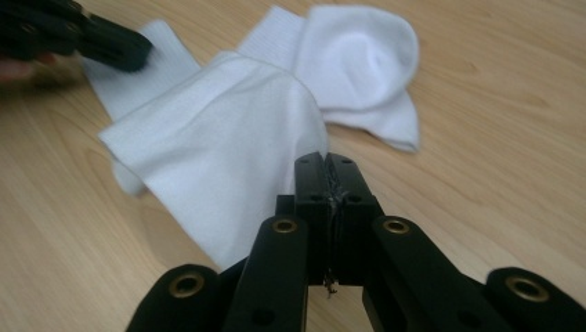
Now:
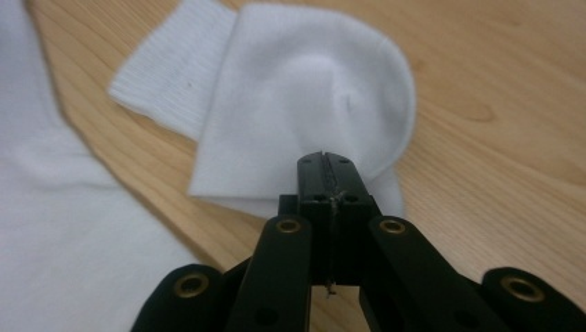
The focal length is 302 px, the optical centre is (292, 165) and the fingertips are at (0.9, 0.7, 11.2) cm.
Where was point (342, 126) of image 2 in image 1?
[374, 72]
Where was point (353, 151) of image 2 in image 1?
[380, 84]
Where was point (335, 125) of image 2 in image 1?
[369, 71]
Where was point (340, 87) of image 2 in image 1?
[371, 50]
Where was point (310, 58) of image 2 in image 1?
[352, 35]
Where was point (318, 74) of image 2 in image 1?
[357, 43]
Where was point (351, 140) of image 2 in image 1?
[380, 80]
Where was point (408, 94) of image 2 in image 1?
[414, 44]
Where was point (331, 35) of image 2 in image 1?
[364, 19]
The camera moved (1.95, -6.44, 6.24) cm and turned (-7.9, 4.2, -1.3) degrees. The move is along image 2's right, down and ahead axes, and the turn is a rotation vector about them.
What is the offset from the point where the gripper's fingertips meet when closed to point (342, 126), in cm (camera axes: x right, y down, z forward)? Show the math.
In image 1: (374, 72)
Lens distortion: small
Without the rotation = (374, 72) rotated by (7.9, -4.2, 1.3) degrees = (357, 28)
Disparity in y = 28 - 126 = -98 px
Pixels from centre = 28 - 165 = -137 px
Depth = (focal length * move down - pixels from centre * move ahead) / disparity = (302 * (-6.44) - (-137) * 6.24) / (-98) = (-1944.88 - (-854.88)) / (-98) = -1090 / (-98) = 11.1 cm
Right of the camera = (x - centre x) * depth / focal length = (342 - 292) * 11.1 / 302 = 1.8 cm
Down from the camera = (y - centre y) * depth / focal length = (126 - 165) * 11.1 / 302 = -1.4 cm
From the fingertips = (right, down, depth) - fingertips = (1.8, -1.4, 11.1) - (0.9, 0.7, 11.2) = (0.9, -2.1, -0.1) cm
Would the fingertips close on that exact spot? no
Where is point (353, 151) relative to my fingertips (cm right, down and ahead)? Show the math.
In image 1: (380, 84)
Lens distortion: small
Without the rotation = (380, 84) rotated by (7.9, -4.2, 1.3) degrees = (362, 41)
Disparity in y = 41 - 151 = -110 px
Pixels from centre = 41 - 165 = -124 px
Depth = (focal length * move down - pixels from centre * move ahead) / disparity = (302 * (-6.44) - (-124) * 6.24) / (-110) = (-1944.88 - (-773.76)) / (-110) = -1171.12 / (-110) = 10.6 cm
Right of the camera = (x - centre x) * depth / focal length = (353 - 292) * 10.6 / 302 = 2.1 cm
Down from the camera = (y - centre y) * depth / focal length = (151 - 165) * 10.6 / 302 = -0.5 cm
From the fingertips = (right, down, depth) - fingertips = (2.1, -0.5, 10.6) - (0.9, 0.7, 11.2) = (1.2, -1.2, -0.6) cm
Would the fingertips close on that exact spot? maybe
